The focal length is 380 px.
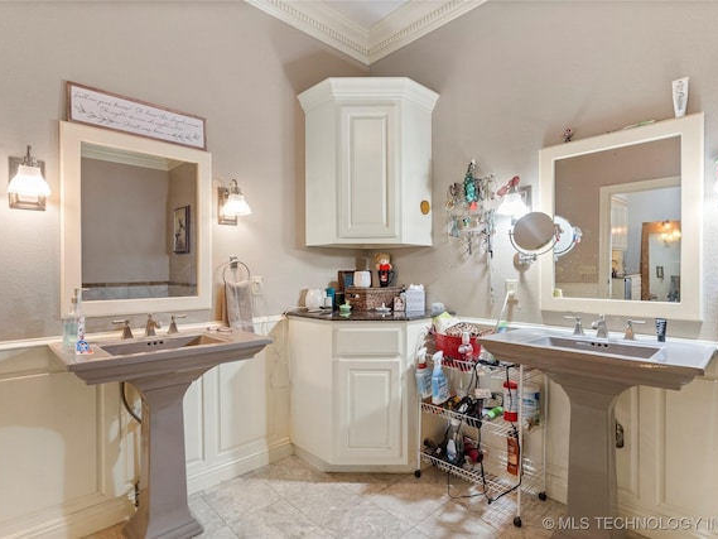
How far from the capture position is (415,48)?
2748mm

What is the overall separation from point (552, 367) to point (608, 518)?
680 mm

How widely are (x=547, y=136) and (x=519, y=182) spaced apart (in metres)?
0.28

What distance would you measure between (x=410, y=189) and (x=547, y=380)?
1.41 metres

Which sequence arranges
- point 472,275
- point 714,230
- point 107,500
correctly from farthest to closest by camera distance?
point 472,275 → point 107,500 → point 714,230

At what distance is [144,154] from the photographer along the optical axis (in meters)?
2.04

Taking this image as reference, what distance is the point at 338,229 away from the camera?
8.17 ft

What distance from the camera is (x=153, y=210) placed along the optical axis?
209 centimetres

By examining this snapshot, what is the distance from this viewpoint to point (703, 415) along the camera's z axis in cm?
158

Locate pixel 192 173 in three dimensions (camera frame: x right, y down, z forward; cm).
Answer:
(-95, -55, 217)

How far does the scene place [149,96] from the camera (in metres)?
2.04

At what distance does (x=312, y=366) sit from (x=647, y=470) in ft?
5.89

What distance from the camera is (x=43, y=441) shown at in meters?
1.72

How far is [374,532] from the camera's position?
5.82 feet

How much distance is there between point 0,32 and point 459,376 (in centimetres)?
286

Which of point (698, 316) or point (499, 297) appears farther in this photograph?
point (499, 297)

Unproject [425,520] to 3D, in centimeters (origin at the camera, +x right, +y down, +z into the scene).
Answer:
(33, 124, 184)

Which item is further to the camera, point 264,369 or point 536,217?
point 264,369

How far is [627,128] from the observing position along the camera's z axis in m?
1.78

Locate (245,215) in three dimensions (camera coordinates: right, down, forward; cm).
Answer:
(-71, -34, 237)

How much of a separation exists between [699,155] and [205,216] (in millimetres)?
2455

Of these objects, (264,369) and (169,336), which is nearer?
(169,336)

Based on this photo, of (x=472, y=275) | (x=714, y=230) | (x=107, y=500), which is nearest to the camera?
(x=714, y=230)
